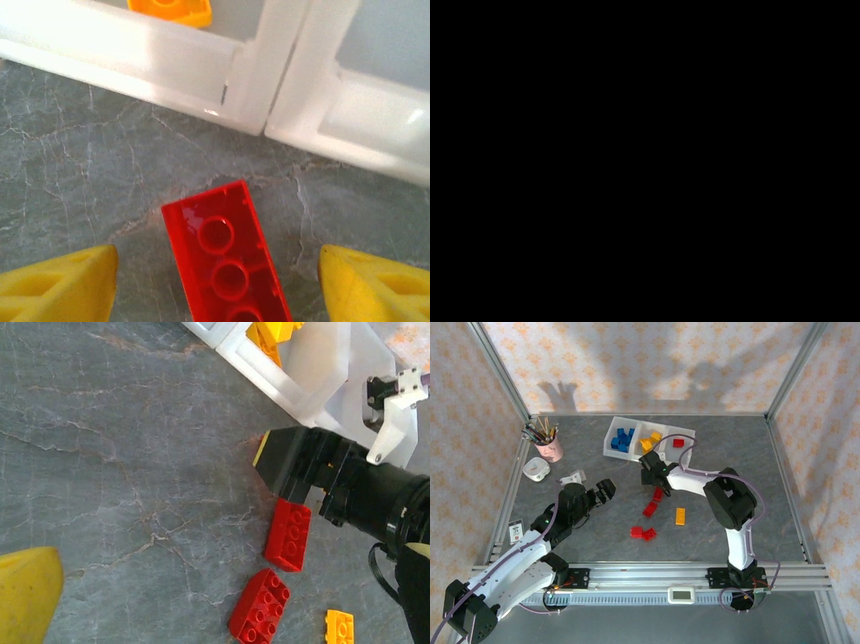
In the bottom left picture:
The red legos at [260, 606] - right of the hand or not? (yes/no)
Yes
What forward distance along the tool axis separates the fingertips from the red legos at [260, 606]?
Approx. 11.9 centimetres
